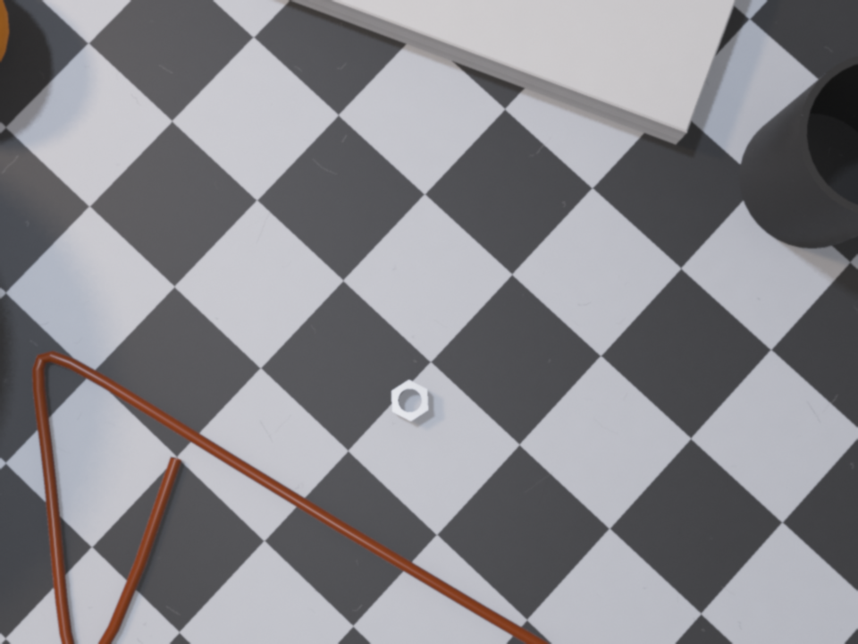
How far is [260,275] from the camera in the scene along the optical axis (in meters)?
0.453

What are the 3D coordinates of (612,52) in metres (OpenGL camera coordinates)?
(0.083, 0.121, -0.439)

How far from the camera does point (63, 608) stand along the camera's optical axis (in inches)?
17.17

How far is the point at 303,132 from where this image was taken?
0.459m

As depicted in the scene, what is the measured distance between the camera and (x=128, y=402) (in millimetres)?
444

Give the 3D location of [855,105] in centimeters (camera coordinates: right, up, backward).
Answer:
(19.0, 9.6, -43.3)

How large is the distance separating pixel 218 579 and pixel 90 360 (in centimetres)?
11.7

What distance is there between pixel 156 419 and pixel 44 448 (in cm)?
5.2

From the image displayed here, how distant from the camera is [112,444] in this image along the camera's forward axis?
447mm

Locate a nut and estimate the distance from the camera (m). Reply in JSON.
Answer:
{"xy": [397, 394], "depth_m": 0.440}

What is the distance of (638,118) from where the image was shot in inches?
17.42

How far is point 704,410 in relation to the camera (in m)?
0.447

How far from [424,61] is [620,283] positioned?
140 mm

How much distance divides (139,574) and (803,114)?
34.3 centimetres

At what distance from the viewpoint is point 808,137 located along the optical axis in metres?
0.454
